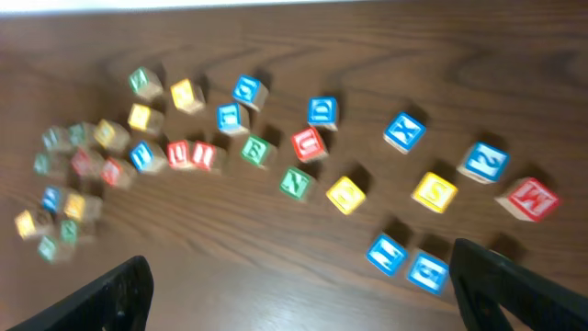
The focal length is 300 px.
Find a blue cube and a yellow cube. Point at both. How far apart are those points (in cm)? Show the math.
Blue cube: at (429, 269), depth ≈ 28.4 cm
Yellow cube: at (435, 191), depth ≈ 29.2 cm
Gap across the image ≈ 7.5 cm
Depth gap = 29.2 - 28.4 = 0.8 cm
Straight-line distance = sqrt(gap across the image^2 + depth gap^2) = sqrt(7.5^2 + 0.8^2) = 7.5 cm
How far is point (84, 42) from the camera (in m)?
0.52
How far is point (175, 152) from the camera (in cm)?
39.0
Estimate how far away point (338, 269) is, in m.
0.34
